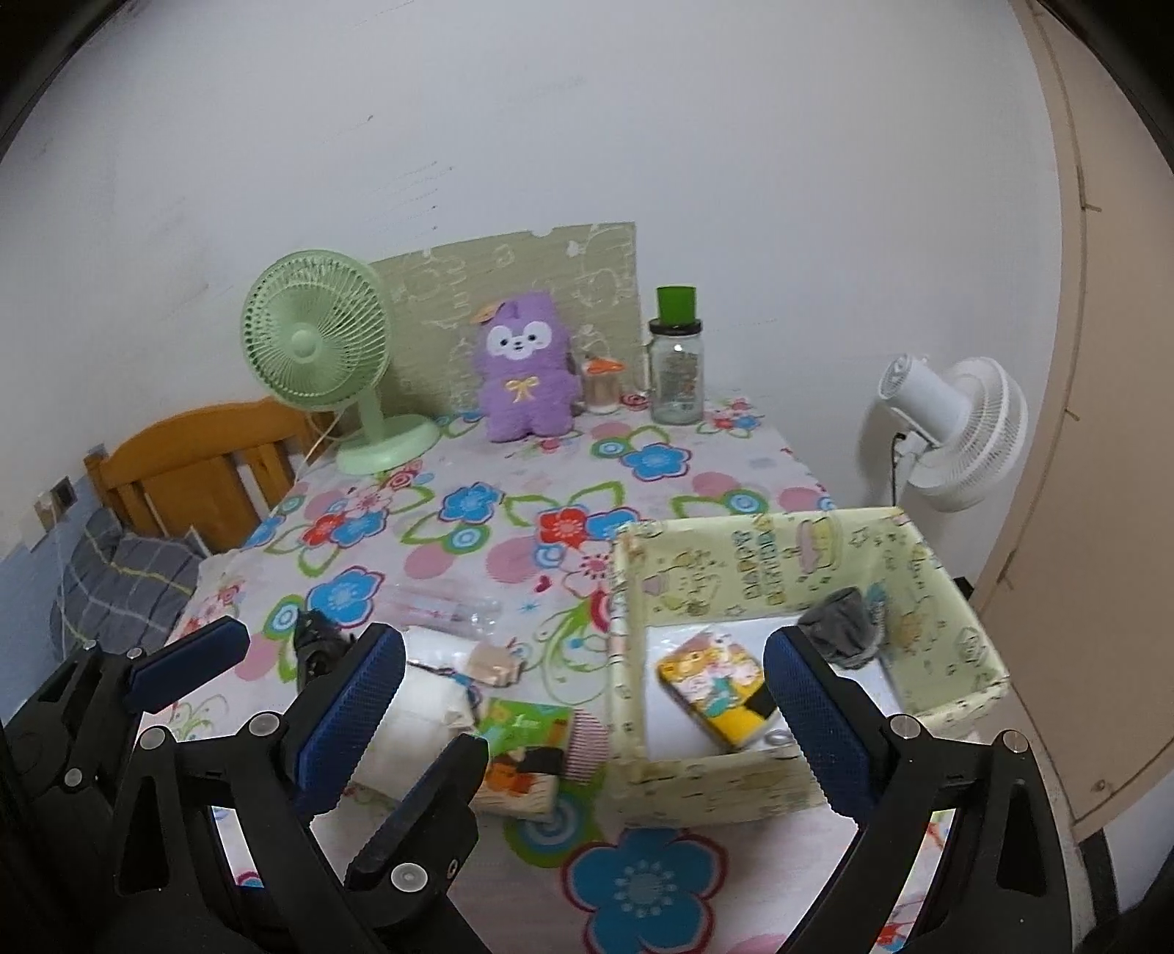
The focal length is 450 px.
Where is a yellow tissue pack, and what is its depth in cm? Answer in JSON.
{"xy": [716, 679], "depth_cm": 23.9}
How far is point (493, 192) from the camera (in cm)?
54.7
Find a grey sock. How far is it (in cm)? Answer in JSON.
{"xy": [844, 628], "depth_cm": 23.3}
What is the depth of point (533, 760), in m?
0.22
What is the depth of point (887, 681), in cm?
23.7
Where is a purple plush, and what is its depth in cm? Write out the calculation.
Pixel: (525, 371)
Opposite edges: (482, 376), (570, 359)
Size in the image = sqrt((570 - 482)**2 + (376 - 359)**2) = 90 px
Physical size ~ 12.6 cm
Depth = focal length * physical size / size in the image = 450 * 12.6 / 90 = 63.0 cm
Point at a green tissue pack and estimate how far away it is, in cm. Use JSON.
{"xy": [525, 749], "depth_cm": 22.7}
